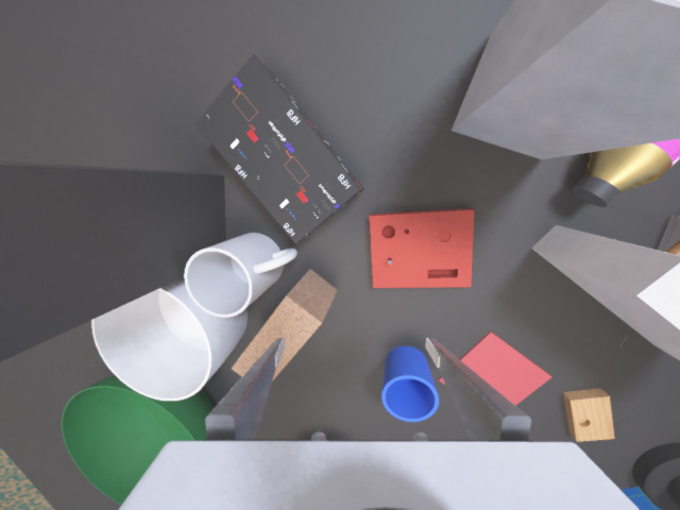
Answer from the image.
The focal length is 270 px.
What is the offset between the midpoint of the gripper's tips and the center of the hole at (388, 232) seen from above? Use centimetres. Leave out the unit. 5.2
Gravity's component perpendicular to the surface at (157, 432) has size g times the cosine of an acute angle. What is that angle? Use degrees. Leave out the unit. 43
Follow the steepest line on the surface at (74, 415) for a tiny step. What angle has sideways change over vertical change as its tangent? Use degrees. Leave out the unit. 9
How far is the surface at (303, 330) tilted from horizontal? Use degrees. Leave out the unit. 0
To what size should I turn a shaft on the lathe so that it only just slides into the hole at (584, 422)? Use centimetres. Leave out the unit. 1.2
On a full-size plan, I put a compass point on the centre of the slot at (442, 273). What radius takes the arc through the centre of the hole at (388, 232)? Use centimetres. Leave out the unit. 7.6
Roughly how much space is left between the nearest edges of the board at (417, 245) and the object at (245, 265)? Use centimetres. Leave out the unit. 8.3
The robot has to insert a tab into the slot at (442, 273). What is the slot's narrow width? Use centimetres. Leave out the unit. 1.0
